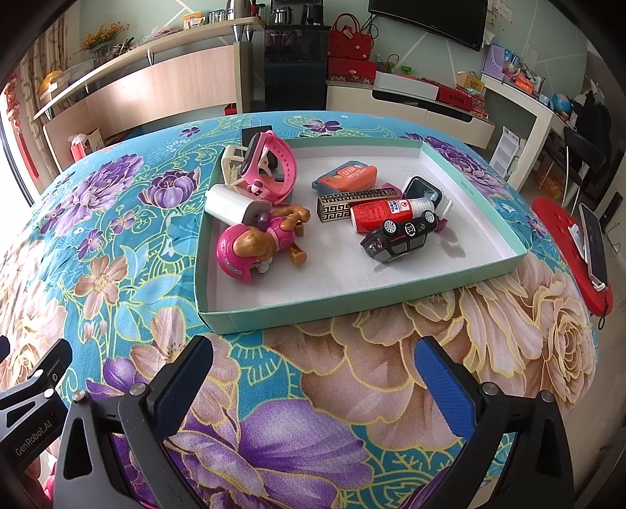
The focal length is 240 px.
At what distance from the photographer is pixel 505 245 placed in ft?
0.642

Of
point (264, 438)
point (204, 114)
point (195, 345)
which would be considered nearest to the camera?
point (195, 345)

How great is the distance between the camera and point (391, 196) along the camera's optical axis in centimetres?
21.5

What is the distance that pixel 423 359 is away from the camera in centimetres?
9.6

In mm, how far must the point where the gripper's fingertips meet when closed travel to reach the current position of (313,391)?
37

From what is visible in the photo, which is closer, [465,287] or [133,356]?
[133,356]

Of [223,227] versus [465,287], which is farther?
[223,227]

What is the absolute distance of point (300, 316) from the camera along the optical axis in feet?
0.486

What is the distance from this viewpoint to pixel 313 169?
10.91 inches

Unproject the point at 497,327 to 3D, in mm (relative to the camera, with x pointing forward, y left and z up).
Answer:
(152, -155, -48)

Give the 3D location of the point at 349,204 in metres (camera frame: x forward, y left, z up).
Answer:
(0.207, -0.033, 0.057)

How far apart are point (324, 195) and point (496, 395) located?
7.67 inches

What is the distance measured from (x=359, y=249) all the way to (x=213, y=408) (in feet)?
0.533

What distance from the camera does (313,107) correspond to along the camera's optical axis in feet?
3.643

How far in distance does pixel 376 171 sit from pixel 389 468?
10.62 inches

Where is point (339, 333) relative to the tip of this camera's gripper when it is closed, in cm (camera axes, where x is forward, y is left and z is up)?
(2.7, -1.7, -0.6)

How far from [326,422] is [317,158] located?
29.3 centimetres

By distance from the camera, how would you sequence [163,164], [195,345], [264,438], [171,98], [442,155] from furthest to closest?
1. [171,98]
2. [442,155]
3. [163,164]
4. [264,438]
5. [195,345]

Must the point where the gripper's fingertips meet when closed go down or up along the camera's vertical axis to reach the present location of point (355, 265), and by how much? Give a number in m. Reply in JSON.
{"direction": "up", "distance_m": 0.040}

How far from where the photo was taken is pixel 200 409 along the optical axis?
0.388 feet

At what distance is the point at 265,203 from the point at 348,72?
1479 mm

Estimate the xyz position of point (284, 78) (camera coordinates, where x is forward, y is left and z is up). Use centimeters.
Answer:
(95.6, 14.5, 99.2)

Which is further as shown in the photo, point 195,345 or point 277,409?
point 277,409

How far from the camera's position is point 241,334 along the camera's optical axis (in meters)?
0.153

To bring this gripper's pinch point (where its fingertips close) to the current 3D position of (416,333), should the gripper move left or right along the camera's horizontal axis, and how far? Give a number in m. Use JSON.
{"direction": "right", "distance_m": 0.073}

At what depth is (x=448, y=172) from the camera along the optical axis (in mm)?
267

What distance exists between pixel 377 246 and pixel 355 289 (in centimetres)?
3.5
